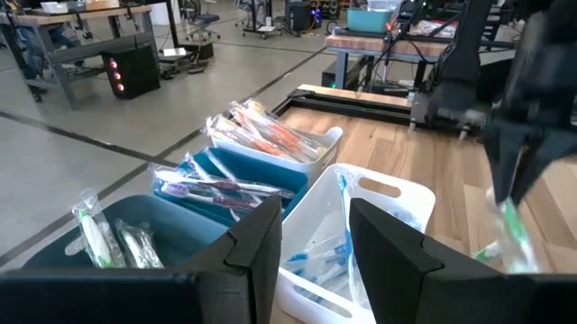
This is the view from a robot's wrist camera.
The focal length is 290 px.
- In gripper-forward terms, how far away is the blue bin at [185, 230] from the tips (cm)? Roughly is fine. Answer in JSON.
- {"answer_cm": 20}
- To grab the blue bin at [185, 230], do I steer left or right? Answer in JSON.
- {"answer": "left"}
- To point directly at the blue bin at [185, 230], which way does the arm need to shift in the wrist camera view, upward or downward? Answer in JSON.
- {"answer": "down"}
